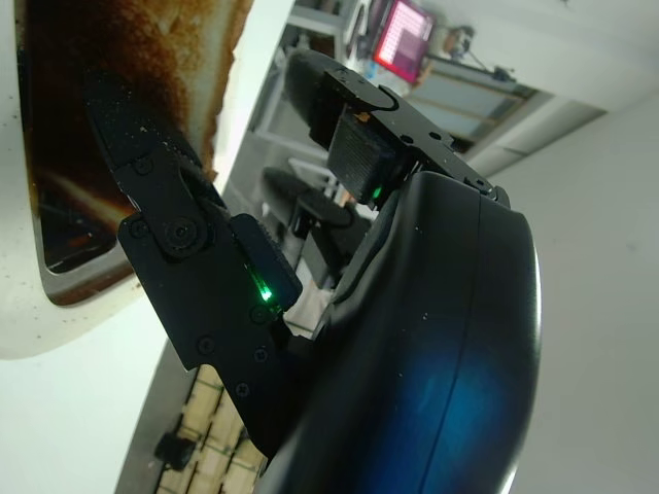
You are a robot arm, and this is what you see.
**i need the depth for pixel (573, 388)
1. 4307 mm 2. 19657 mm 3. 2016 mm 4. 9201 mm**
3

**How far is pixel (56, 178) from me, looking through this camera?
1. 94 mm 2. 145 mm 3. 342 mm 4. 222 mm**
1

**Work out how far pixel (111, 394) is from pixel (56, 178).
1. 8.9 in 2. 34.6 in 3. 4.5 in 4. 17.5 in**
4

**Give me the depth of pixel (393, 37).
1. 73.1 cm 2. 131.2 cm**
2

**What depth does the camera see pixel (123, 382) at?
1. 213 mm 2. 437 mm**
2

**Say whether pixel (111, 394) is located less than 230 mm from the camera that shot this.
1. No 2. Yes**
1

